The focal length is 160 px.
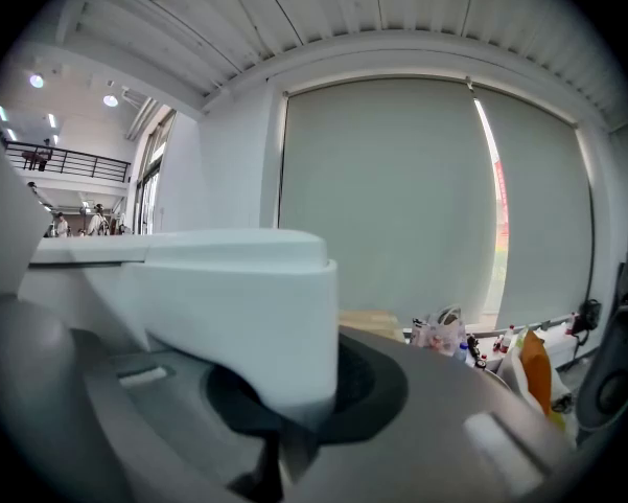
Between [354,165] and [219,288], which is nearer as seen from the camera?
[219,288]

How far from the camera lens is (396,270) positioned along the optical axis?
35.57 inches

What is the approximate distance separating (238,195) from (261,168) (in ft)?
0.72

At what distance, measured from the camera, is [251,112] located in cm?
71.6

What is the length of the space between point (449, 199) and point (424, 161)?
0.847 feet

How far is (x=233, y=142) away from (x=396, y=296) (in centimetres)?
142.1

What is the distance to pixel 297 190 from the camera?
96.3 cm

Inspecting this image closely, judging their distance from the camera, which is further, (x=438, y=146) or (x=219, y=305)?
(x=438, y=146)

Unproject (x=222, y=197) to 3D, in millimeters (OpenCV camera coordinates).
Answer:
(-599, -351, 905)

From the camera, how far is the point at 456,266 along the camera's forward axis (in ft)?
2.57

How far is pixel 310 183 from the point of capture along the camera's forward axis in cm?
92.9

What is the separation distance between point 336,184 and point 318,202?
15.7cm

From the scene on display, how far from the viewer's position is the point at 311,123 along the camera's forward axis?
83.1 cm

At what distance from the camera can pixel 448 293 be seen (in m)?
0.83

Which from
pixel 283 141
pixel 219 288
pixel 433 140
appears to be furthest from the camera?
pixel 283 141

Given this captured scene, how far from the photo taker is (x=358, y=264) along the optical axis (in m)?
0.96

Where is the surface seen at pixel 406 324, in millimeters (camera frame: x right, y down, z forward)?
(634, 503, 943)

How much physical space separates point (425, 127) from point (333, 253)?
0.96m

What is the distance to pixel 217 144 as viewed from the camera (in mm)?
831

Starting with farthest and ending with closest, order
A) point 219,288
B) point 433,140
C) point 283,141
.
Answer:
point 283,141 → point 433,140 → point 219,288

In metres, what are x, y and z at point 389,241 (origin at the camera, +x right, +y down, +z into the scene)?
(0.443, -0.059, 0.878)

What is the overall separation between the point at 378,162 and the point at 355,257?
58.0cm
